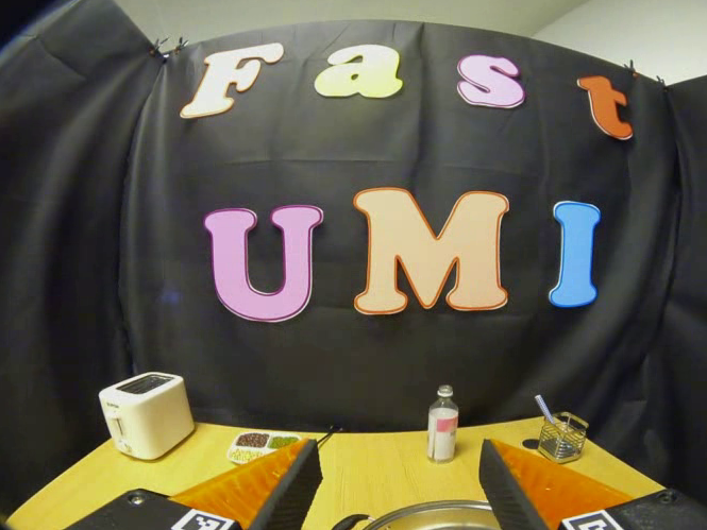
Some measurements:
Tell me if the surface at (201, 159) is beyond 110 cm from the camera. No.
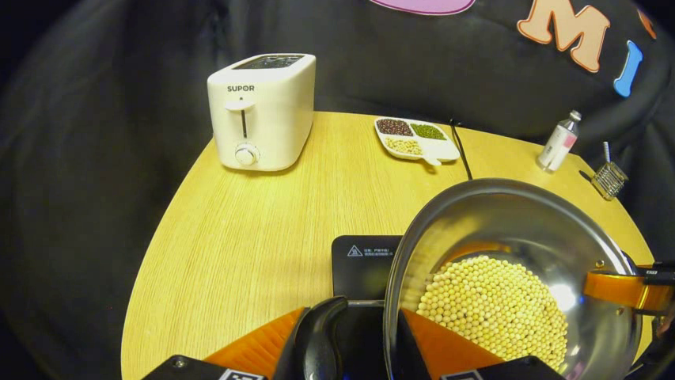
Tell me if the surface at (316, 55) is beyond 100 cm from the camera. No.
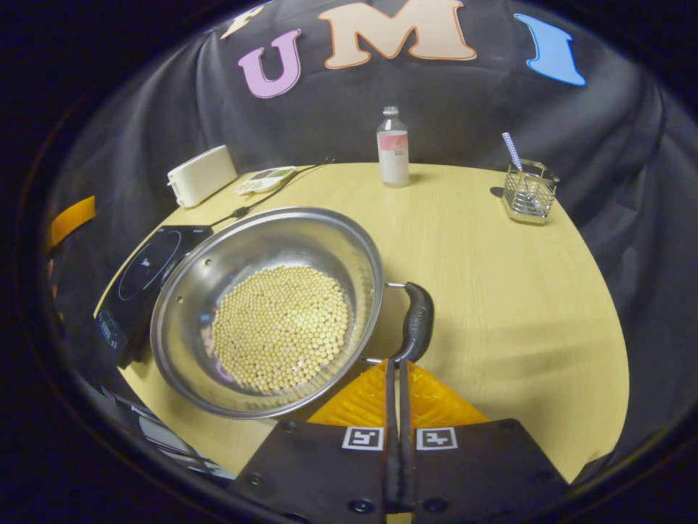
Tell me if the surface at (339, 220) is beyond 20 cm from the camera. Yes.
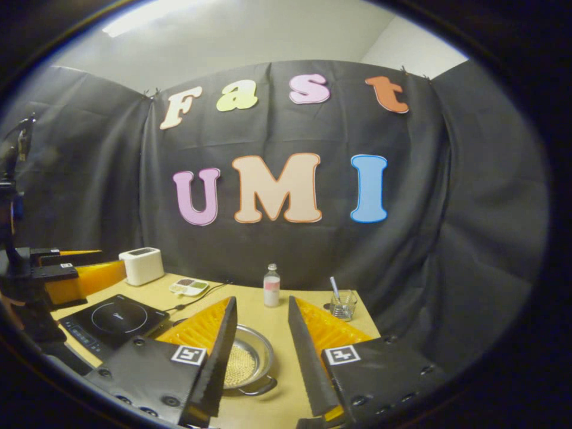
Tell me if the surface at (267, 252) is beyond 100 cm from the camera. No.
